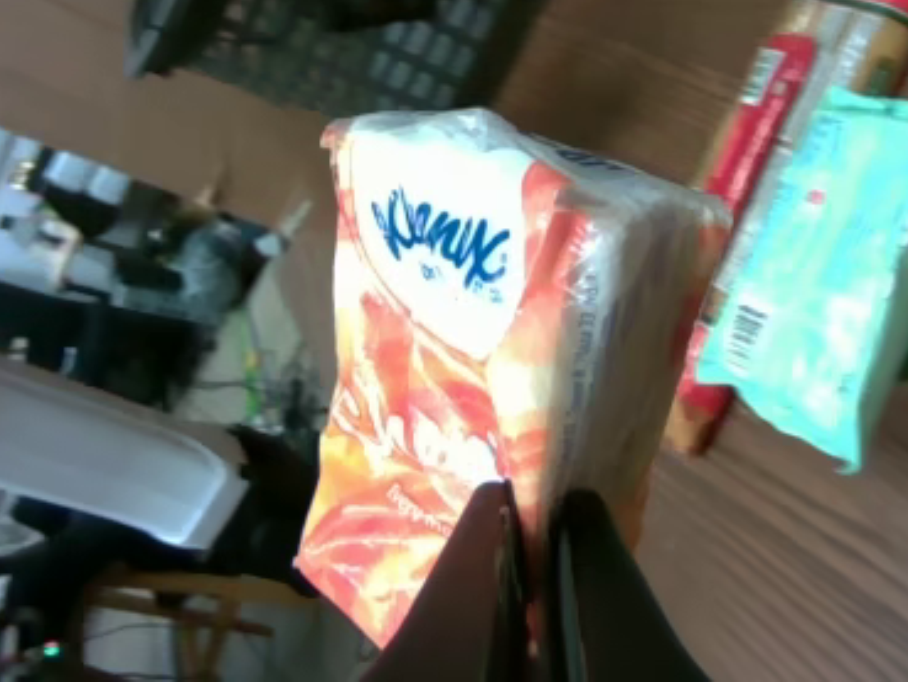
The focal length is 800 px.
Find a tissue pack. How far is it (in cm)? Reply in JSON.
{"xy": [483, 363], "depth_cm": 9.8}
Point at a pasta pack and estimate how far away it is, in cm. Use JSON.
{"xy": [828, 43], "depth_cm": 40.7}
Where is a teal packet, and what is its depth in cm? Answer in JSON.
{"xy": [850, 276], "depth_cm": 26.9}
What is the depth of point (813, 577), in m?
0.358
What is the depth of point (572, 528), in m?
0.079
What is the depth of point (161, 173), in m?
0.929
